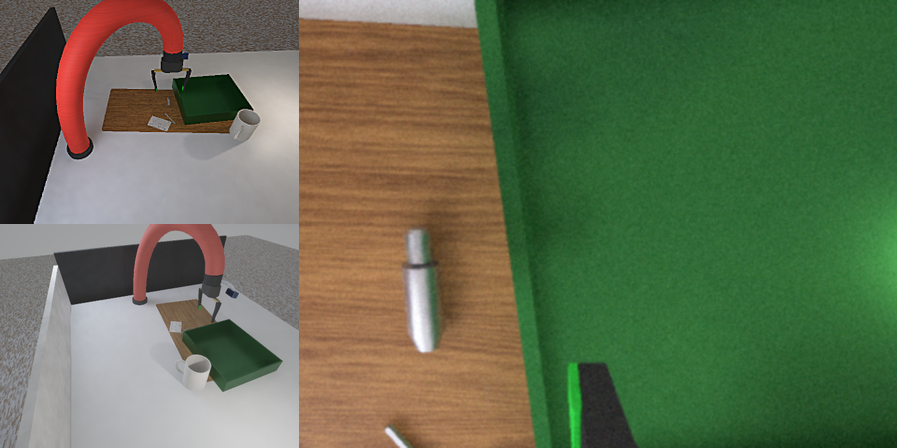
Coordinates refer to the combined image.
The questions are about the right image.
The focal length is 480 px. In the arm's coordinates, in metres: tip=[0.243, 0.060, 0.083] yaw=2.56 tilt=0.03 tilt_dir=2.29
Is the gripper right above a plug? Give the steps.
Plug: at (421, 290)
Going straight down, the gripper lands at: (415, 297)
Error right in the picture: about 0.003 m
Error up in the picture: about 0.002 m
Picture right, in the arm's axes = (cos(yaw), sin(yaw)) = (cos(2.56), sin(2.56)) = (-0.836, 0.549)
Picture up, in the arm's axes = (-sin(yaw), cos(yaw)) = (-0.549, -0.836)
Move = error right * picture right + error up * picture up = 0.003 * (-0.836, 0.549) + 0.002 * (-0.549, -0.836) = (-0.004, 0.000) m
New position = tip + move = (0.243, 0.060) + (-0.004, 0.000) = (0.239, 0.060) m
Length of the move = sqrt((-0.004)^2 + 0.000^2) = 0.004 m
Lined up (within 0.02 m)? 0.004 < 0.02, so yes
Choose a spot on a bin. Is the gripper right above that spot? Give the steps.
Bin: at (795, 224)
Going straight down, the gripper lands at: (415, 297)
Error right in the picture: about 0.148 m
Error up in the picture: about 0.022 m
Picture right, in the arm's axes = (cos(yaw), sin(yaw)) = (cos(2.56), sin(2.56)) = (-0.836, 0.549)
Picture up, in the arm's axes = (-sin(yaw), cos(yaw)) = (-0.549, -0.836)
Move = error right * picture right + error up * picture up = 0.148 * (-0.836, 0.549) + 0.022 * (-0.549, -0.836) = (-0.136, 0.063) m
New position = tip + move = (0.243, 0.060) + (-0.136, 0.063) = (0.107, 0.123) m
Length of the move = sqrt((-0.136)^2 + 0.063^2) = 0.150 m
Lined up (within 0.02 m)? 0.150 >= 0.02, so no
